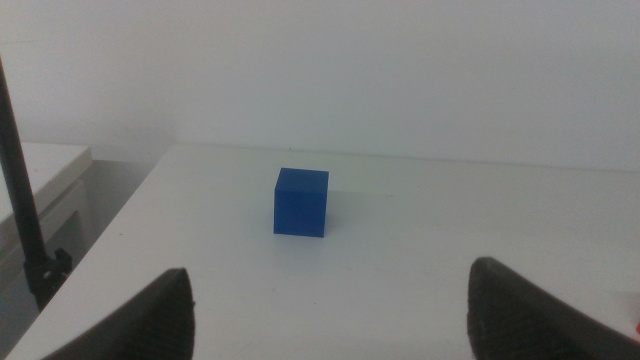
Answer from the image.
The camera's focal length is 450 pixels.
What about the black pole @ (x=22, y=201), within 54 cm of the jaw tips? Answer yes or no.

yes

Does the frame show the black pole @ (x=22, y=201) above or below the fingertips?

above

